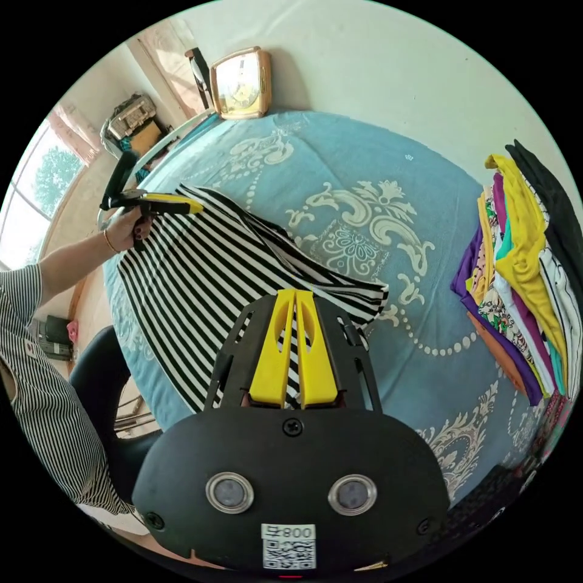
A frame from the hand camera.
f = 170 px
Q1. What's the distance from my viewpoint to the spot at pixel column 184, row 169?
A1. Its depth is about 20.3 inches.

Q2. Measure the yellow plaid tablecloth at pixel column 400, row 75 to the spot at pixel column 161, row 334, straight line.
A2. This image doesn't seem to have a yellow plaid tablecloth in it.

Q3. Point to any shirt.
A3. column 200, row 273

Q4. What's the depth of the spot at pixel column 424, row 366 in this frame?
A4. Depth: 8.7 inches.

